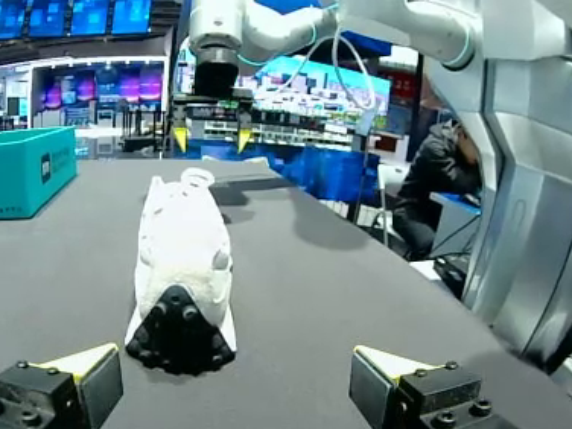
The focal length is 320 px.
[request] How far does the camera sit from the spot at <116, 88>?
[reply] 4.83 meters
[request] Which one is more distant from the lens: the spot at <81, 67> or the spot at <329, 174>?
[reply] the spot at <81, 67>
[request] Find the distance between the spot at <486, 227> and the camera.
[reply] 0.69 meters
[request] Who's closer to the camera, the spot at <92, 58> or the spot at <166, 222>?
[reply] the spot at <166, 222>
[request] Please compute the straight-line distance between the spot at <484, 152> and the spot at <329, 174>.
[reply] 2.27 meters
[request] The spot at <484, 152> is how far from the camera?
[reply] 0.64 meters
